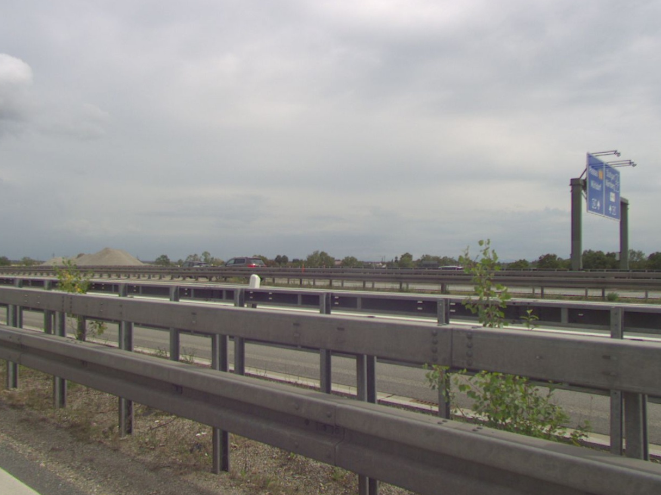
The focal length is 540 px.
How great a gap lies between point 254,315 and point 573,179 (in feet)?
102

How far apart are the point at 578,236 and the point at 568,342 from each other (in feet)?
103

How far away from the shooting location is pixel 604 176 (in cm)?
4226

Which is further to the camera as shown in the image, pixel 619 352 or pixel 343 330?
pixel 343 330

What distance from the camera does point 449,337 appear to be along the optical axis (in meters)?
9.95

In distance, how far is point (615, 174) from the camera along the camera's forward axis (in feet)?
148

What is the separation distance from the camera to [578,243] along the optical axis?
37.8m

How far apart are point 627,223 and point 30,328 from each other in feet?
165

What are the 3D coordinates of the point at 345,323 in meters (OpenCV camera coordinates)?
(0.33, 1.64, 12.07)

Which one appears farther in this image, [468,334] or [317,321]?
[317,321]

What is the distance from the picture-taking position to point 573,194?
3802cm

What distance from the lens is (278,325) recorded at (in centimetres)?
1153

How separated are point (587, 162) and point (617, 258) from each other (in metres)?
14.7

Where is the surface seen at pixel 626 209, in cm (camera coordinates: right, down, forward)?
(2623, -328, 4932)

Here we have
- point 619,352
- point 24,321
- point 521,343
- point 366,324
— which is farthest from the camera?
point 24,321

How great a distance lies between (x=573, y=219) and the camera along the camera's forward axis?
37951 millimetres

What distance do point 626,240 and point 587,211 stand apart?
13495mm

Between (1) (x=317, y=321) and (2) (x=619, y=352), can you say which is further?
(1) (x=317, y=321)

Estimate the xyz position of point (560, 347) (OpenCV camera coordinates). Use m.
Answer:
(3.66, 1.56, 8.83)

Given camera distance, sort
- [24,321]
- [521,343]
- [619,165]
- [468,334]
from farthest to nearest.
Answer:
[619,165] > [24,321] > [468,334] > [521,343]

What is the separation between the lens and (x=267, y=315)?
13666mm

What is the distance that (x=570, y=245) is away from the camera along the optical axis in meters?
38.0

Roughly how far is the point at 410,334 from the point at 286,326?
2.86m
